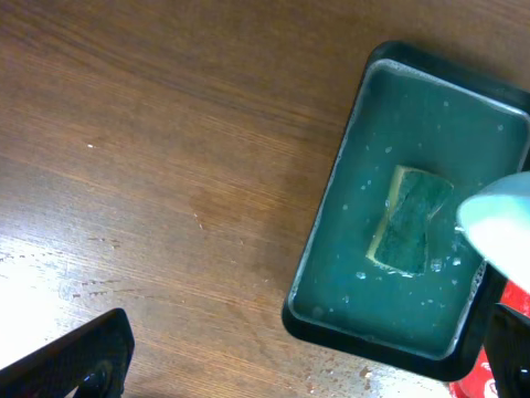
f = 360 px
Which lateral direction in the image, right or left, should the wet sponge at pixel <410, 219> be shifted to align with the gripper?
Left

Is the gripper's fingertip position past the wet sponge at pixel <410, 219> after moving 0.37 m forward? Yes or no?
Yes

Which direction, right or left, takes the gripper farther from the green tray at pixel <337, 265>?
Left

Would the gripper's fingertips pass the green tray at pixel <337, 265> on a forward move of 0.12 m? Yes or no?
No

